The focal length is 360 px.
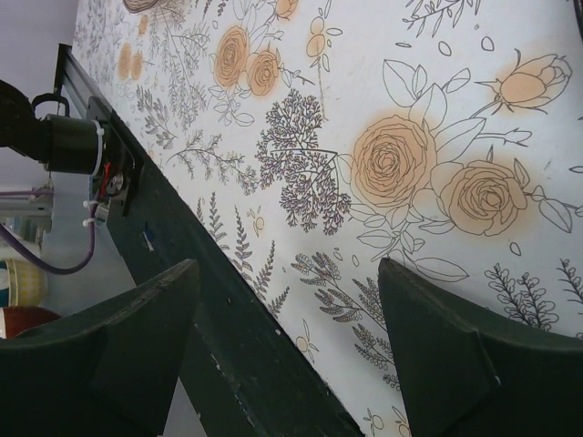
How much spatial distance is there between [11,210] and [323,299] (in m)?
0.728

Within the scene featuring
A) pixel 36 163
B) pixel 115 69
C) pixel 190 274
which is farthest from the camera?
pixel 36 163

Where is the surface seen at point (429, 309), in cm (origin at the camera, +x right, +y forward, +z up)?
(3.7, 9.5, -2.3)

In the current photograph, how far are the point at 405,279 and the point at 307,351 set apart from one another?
0.294 ft

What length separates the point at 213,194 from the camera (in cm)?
25.4

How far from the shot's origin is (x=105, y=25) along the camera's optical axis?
441 mm

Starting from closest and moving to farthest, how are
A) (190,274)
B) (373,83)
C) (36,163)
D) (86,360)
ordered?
(86,360) → (190,274) → (373,83) → (36,163)

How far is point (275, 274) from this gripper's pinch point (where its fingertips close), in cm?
5.7

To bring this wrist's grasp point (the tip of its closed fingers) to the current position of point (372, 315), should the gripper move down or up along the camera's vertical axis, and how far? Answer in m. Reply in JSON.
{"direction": "down", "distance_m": 0.022}

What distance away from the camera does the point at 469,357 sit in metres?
0.074

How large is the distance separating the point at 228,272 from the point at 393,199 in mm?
132

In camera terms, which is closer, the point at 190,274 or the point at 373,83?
the point at 190,274

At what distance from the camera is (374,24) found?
0.158 meters

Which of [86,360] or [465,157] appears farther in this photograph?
[465,157]

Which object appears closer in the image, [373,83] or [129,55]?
[373,83]

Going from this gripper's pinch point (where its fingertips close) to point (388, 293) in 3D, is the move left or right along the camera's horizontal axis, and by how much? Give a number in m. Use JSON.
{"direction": "right", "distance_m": 0.038}

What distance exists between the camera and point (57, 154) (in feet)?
1.222

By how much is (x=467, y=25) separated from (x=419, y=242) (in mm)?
82

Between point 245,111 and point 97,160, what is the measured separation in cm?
25.6

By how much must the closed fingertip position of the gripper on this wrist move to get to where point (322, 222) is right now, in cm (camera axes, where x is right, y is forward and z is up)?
(1.7, 3.0, 1.9)

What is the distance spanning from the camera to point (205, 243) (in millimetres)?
263

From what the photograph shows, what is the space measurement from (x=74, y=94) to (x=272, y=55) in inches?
19.07

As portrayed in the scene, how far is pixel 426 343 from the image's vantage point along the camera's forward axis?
98mm

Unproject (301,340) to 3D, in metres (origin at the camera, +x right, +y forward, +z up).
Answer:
(0.005, 0.189, -0.063)

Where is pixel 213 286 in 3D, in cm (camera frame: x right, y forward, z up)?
(-5.6, 25.5, -4.5)

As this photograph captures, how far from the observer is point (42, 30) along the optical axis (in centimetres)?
56.9

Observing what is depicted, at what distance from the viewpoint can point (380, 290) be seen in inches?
5.83
